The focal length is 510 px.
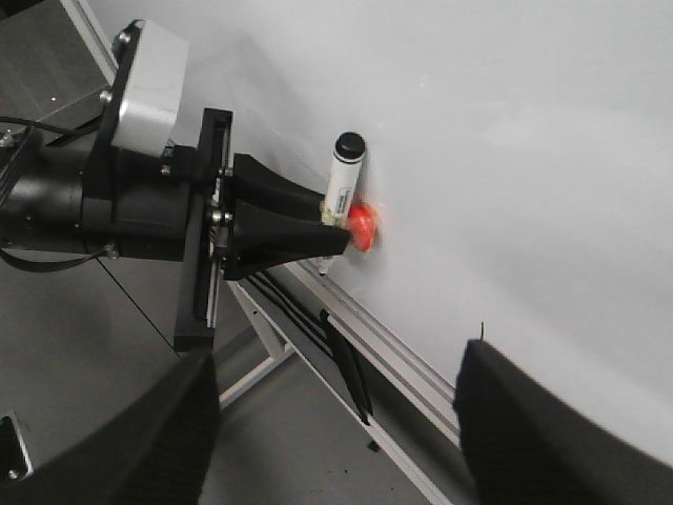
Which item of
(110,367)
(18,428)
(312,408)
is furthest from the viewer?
(312,408)

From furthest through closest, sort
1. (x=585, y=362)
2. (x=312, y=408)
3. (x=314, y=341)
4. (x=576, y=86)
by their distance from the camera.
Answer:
(x=312, y=408), (x=314, y=341), (x=585, y=362), (x=576, y=86)

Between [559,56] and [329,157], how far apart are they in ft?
0.574

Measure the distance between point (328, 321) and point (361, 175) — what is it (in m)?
0.320

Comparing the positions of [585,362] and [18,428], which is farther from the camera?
[18,428]

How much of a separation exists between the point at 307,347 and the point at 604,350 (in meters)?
0.586

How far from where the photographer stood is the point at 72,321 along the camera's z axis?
1.046 meters

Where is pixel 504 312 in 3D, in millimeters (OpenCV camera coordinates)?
(81, 35, 257)

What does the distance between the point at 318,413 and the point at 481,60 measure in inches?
48.80

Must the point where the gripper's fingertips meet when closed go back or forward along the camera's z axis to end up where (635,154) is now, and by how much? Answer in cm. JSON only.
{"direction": "forward", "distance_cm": 3.3}

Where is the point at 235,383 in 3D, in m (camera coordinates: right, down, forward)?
(-0.278, 0.372, 1.355)

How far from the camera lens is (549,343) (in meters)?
0.242

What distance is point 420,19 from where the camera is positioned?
0.609 feet

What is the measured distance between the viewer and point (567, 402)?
0.262 meters

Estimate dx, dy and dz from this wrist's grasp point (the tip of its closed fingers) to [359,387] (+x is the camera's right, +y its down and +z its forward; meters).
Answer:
(0.024, 0.165, 0.578)

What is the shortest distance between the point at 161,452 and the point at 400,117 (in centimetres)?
18.2

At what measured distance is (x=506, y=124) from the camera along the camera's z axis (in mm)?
183

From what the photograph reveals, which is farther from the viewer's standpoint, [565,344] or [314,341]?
[314,341]

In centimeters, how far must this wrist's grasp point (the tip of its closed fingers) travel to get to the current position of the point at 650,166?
10.8

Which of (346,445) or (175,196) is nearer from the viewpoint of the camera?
(175,196)

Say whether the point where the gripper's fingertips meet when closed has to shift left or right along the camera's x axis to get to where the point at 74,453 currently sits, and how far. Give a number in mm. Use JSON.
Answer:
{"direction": "left", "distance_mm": 38}

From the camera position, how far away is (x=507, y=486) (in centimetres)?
8.7

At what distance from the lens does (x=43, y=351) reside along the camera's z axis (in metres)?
1.044

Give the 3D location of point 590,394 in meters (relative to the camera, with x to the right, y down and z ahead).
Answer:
(0.116, 0.071, 0.241)

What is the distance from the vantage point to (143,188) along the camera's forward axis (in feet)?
0.849

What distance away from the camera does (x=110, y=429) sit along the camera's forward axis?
0.260ft

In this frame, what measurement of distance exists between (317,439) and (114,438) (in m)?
1.269
